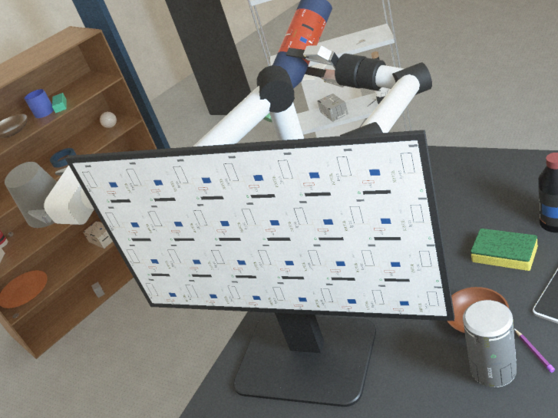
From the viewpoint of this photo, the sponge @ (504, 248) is 107 cm away.
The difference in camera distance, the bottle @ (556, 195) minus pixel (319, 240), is 21 cm.
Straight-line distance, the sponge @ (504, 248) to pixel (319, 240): 41 cm.
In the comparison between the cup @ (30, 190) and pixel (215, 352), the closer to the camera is the cup @ (30, 190).
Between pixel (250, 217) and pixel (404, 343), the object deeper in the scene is pixel (404, 343).
